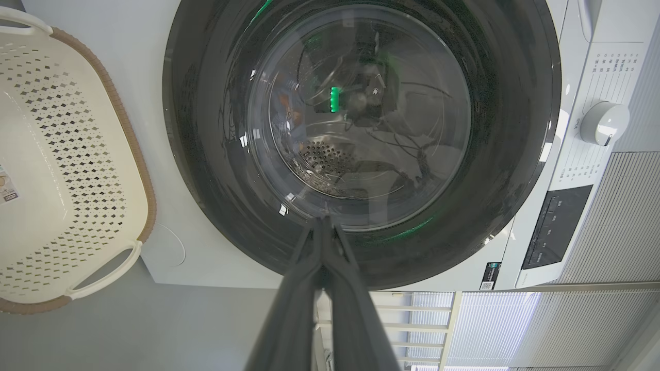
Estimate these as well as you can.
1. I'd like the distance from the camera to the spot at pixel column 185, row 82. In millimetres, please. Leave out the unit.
298
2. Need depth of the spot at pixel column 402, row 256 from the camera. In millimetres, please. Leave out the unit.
374
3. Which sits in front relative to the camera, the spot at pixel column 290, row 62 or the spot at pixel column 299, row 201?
spot at pixel column 290, row 62
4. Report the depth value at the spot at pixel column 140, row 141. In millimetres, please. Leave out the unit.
380
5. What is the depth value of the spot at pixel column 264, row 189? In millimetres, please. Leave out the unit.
385
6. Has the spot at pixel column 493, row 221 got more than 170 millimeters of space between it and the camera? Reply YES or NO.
YES.
